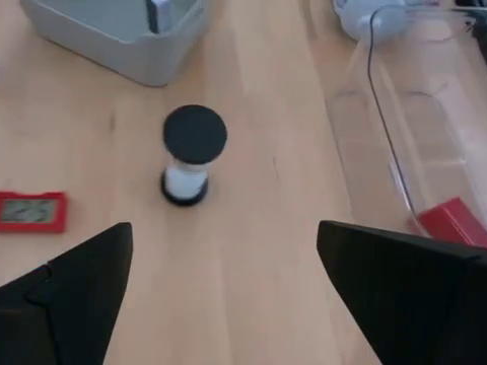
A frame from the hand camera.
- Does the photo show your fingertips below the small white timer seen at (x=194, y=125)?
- yes
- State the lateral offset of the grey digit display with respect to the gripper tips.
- left by 16.4 cm
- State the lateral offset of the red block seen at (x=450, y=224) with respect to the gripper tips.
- right by 20.8 cm
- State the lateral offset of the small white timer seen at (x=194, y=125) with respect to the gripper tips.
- left by 1.4 cm
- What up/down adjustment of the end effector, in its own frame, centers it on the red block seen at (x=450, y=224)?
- down by 7.8 cm
